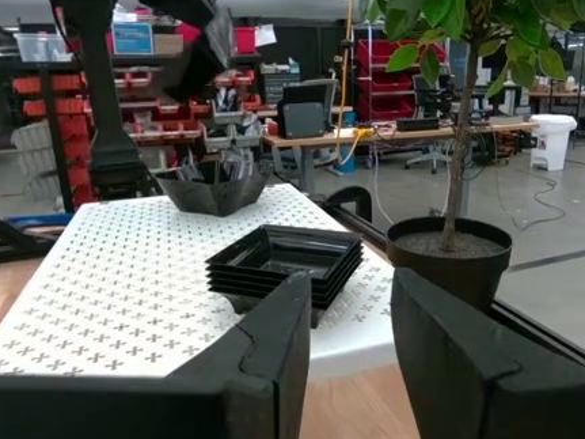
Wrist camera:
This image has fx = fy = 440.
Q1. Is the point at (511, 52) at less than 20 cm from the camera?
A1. no

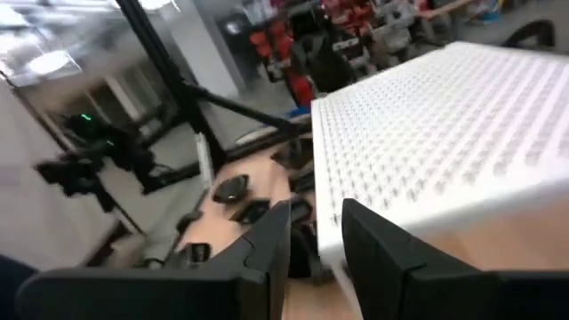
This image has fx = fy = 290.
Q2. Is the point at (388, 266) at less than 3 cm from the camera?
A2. no

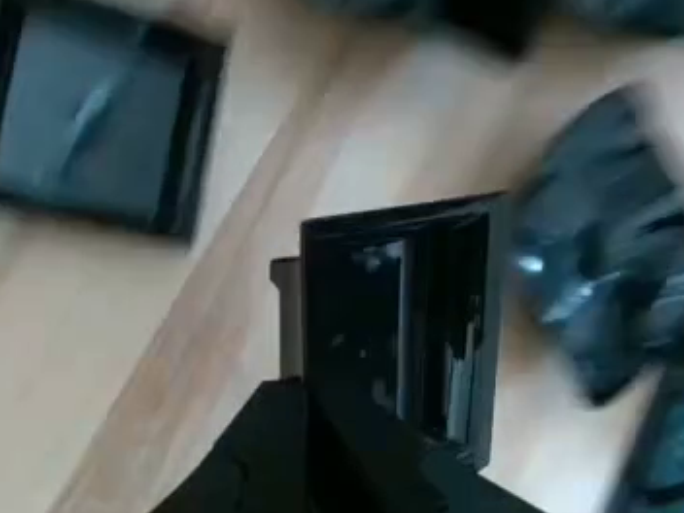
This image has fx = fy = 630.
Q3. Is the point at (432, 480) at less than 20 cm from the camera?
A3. yes

